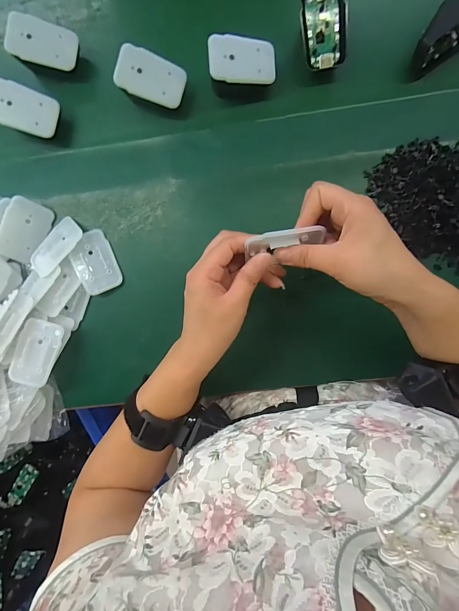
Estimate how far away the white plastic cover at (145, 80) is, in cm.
33.6
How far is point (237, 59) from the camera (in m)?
0.326
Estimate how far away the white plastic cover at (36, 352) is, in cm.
34.3
